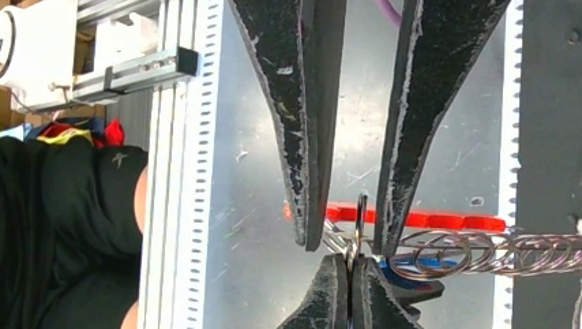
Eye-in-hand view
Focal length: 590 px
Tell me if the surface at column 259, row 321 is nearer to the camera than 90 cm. Yep
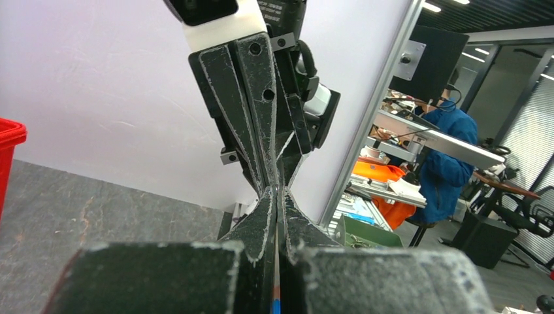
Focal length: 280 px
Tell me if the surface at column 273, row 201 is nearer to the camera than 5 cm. Nope
